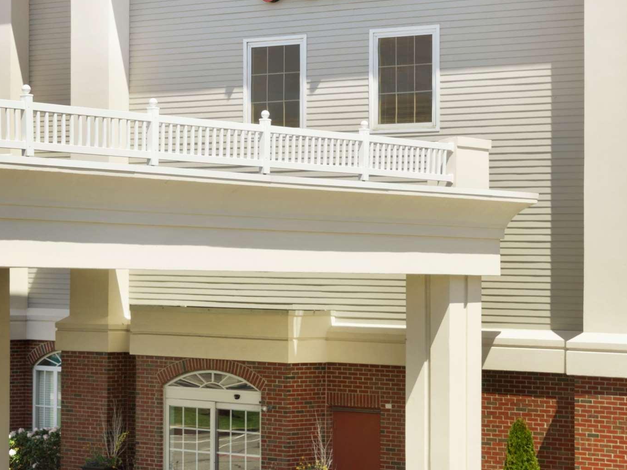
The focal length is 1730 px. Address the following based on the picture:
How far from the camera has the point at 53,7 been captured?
38.9 metres

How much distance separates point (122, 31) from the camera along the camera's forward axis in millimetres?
34609

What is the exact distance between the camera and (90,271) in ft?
112

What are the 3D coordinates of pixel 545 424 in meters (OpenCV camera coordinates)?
(3.92, 3.20, 29.44)

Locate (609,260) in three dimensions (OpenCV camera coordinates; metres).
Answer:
(4.88, 0.42, 28.58)

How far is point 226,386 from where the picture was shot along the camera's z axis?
107ft

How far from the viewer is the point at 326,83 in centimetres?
3244

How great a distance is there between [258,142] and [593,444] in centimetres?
759

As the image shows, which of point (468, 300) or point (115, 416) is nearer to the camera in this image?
point (468, 300)

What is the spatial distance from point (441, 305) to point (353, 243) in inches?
102

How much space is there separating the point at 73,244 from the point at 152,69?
12525mm

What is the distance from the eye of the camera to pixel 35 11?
39.3 m

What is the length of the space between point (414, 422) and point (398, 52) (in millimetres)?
7111

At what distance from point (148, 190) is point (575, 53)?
9.46m

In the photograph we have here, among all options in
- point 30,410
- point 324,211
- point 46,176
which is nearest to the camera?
point 46,176

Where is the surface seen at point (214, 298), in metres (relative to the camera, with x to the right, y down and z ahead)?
(-1.94, 1.24, 34.08)

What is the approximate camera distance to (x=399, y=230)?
27459 mm

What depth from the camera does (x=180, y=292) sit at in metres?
34.5

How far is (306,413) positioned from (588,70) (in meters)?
8.12

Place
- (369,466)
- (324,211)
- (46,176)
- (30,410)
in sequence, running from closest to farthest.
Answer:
(46,176)
(324,211)
(369,466)
(30,410)

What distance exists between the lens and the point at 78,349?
34.6 meters

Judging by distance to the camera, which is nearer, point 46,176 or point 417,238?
point 46,176

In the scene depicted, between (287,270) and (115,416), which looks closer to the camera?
(287,270)
